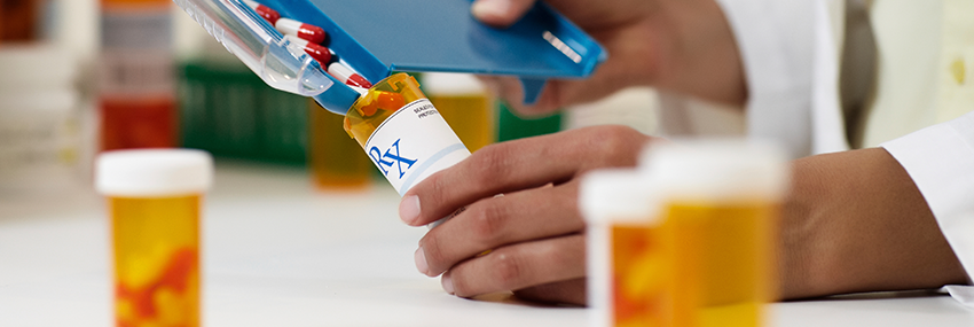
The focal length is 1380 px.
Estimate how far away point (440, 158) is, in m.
0.553
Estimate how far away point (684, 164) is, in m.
0.391
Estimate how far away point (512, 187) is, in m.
0.561
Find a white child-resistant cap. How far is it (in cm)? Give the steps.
Location: (716, 169)
Edges: (639, 165), (787, 172)
Apparent size = sqrt((787 - 639)**2 + (172 - 165)**2) = 148 px
True size ~ 4.2 cm
Depth = focal length * true size / apparent size = 1380 * 4.2 / 148 = 39.2 cm
